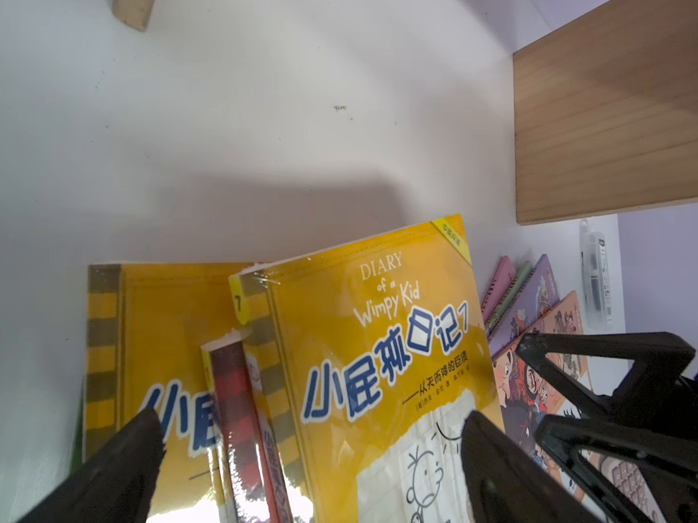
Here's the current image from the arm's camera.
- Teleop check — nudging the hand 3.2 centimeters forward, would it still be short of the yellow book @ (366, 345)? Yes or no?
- yes
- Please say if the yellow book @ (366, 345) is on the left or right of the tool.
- I'd say right.
